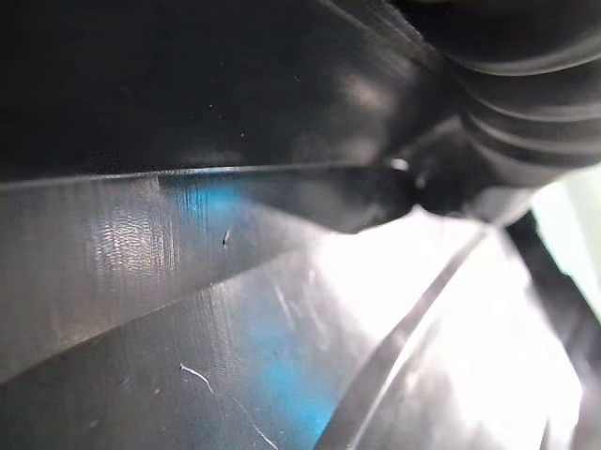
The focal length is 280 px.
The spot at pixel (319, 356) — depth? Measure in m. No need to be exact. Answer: It's roughly 0.09m from the lens.
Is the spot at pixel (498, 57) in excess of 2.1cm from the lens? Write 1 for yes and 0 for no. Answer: 1
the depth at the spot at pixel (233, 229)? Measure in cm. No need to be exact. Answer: That's 8cm.
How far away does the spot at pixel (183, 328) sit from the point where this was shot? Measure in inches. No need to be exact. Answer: I'd say 3in.
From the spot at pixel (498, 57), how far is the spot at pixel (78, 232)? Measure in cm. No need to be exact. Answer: ~9cm
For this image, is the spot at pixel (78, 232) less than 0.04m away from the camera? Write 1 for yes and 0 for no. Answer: 0
